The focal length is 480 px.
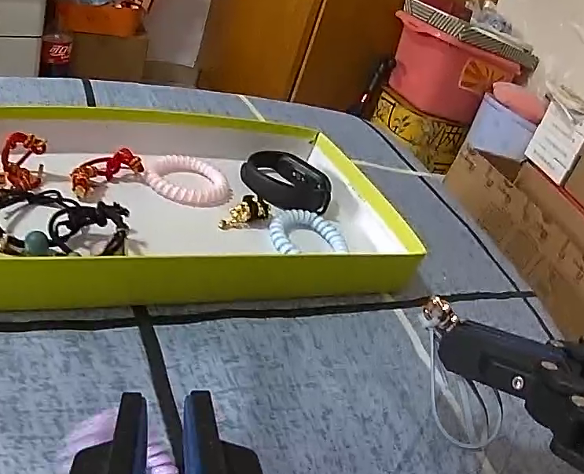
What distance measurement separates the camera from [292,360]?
225 millimetres

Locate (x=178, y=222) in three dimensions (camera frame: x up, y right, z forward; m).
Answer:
(0.009, -0.065, 0.274)

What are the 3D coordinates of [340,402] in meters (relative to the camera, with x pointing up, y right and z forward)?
(-0.075, 0.025, 0.217)

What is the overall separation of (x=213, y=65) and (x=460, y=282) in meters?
1.53

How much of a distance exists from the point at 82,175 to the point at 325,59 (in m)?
1.01

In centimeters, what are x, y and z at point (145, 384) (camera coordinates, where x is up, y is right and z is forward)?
(-6.0, -5.8, 18.3)

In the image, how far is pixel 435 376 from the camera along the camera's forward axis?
257mm

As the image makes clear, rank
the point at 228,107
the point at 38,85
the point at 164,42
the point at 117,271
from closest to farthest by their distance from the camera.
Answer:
the point at 117,271 < the point at 38,85 < the point at 228,107 < the point at 164,42

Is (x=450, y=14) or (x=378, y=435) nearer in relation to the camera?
(x=378, y=435)

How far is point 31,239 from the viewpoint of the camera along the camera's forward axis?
0.669 ft

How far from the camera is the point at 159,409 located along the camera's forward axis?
17.6cm

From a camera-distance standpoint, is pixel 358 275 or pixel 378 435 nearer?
pixel 378 435

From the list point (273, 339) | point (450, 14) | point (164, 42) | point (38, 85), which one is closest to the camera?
point (273, 339)

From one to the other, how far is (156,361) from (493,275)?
0.29 metres

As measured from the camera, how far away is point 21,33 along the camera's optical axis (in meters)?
1.10

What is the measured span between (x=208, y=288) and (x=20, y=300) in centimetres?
8.7

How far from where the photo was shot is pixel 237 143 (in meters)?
0.36

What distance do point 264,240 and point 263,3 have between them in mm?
1215

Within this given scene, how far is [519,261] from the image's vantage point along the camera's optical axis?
733 mm

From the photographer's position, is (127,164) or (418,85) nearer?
(127,164)

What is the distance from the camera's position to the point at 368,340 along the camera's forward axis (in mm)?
257

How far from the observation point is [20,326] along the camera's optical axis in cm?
17.8

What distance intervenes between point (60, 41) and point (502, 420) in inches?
59.78
